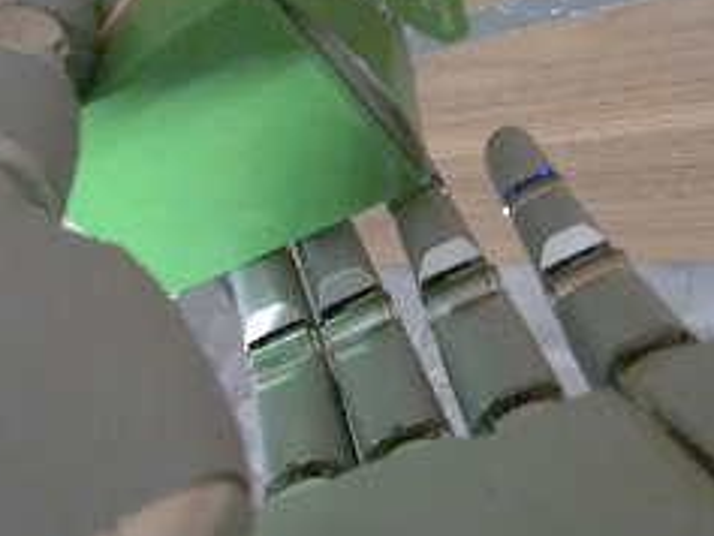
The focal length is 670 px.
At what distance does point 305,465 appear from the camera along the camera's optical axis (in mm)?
115

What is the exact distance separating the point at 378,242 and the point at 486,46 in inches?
10.11

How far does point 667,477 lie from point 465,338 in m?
0.061

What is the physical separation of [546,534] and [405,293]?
0.520 m

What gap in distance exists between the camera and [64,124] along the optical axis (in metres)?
0.081

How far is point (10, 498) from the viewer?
40 mm

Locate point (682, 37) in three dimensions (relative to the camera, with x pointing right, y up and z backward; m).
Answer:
(0.125, 0.082, -0.268)

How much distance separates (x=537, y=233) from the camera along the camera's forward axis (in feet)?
0.453

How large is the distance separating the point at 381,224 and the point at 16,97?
1.424 ft

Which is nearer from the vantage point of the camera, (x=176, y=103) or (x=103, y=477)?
(x=103, y=477)

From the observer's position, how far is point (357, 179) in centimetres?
12.9

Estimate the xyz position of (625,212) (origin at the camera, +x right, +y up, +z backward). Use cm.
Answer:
(15.9, 3.0, -41.2)

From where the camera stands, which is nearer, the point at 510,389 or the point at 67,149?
the point at 67,149

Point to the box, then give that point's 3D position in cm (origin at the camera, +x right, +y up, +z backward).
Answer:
[230,109], at (-2.1, 2.4, -11.1)

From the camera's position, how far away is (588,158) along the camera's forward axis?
36.3cm

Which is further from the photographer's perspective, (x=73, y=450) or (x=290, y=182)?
(x=290, y=182)

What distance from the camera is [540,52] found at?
0.957ft

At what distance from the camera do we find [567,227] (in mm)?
132
